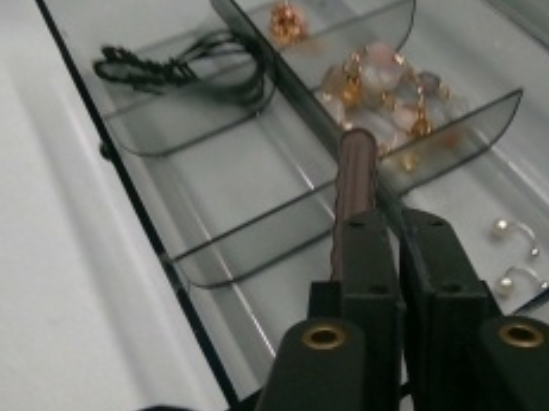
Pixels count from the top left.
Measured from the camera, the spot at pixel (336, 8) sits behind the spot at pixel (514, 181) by 0.06 meters.
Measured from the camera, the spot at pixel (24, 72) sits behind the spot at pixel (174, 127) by 0.04 meters.
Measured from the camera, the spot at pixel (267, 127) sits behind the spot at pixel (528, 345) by 0.13 meters.
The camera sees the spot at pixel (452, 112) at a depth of 0.17 meters.
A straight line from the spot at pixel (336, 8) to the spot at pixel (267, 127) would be 0.08 meters long.
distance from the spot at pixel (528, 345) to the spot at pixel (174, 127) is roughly 0.15 meters
